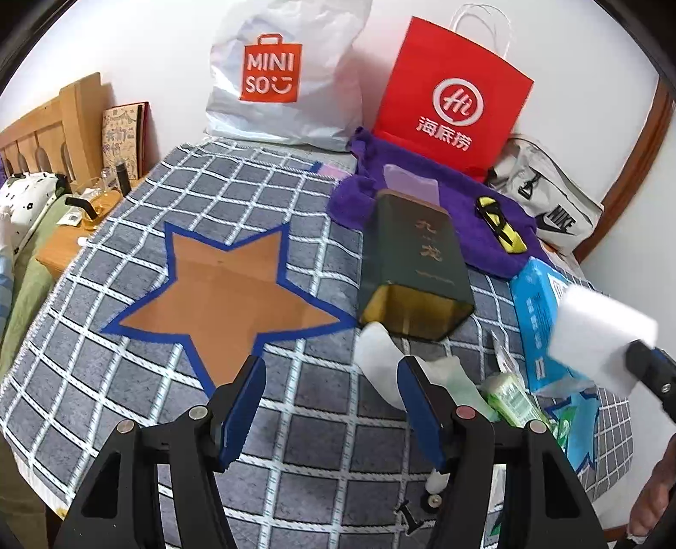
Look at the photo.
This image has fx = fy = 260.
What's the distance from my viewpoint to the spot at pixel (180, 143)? 52.4cm
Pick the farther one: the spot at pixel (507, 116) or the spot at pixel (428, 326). the spot at pixel (507, 116)
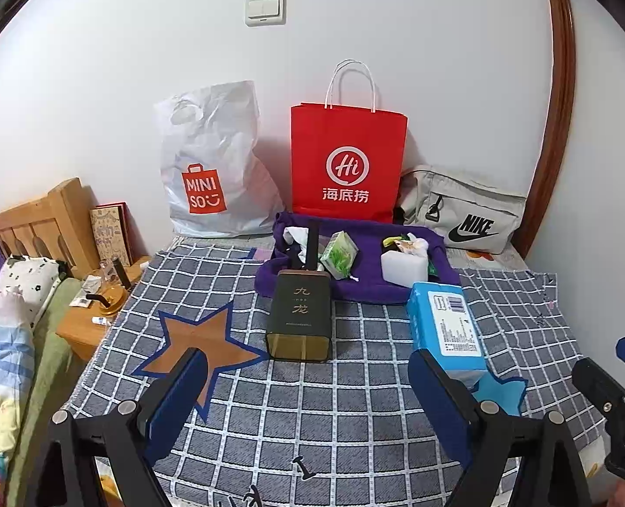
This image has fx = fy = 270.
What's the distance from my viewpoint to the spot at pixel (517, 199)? 52.6cm
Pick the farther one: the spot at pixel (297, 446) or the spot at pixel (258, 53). the spot at pixel (258, 53)
